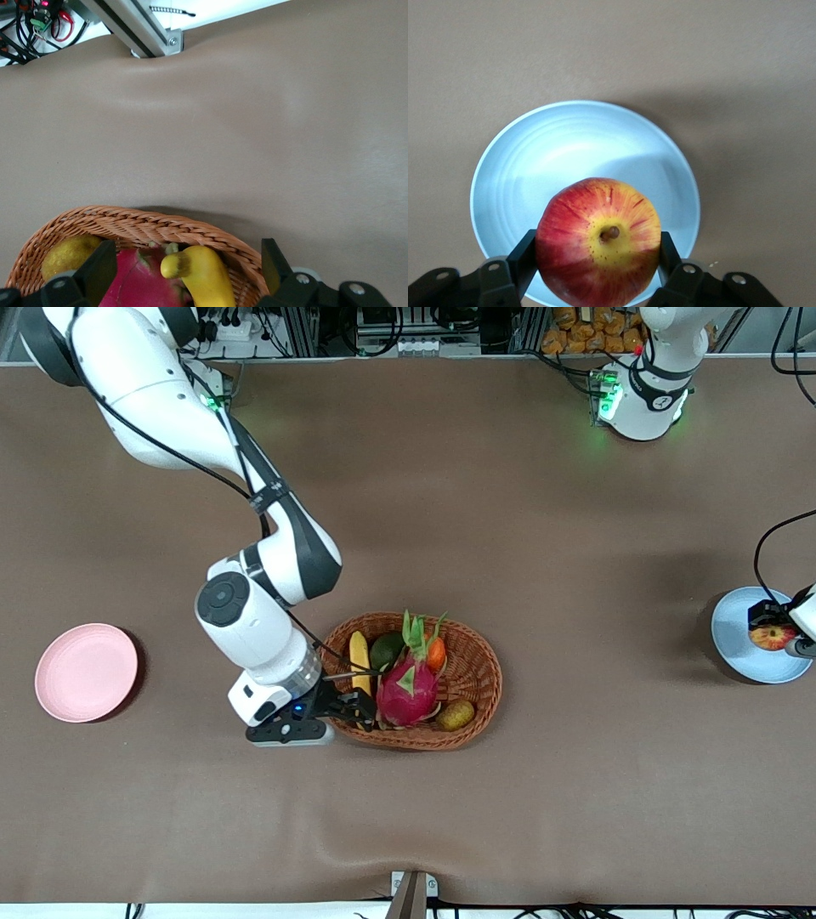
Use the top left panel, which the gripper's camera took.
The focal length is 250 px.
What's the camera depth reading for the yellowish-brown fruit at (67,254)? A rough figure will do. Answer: 26 cm
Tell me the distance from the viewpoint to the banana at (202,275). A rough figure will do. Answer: 21 cm
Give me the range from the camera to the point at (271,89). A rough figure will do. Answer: 30 cm
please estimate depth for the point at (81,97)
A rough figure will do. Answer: 39 cm
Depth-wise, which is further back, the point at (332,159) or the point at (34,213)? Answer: the point at (34,213)
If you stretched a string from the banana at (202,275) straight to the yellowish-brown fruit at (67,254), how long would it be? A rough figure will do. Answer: 16 cm
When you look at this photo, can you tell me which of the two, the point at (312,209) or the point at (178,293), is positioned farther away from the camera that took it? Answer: the point at (312,209)
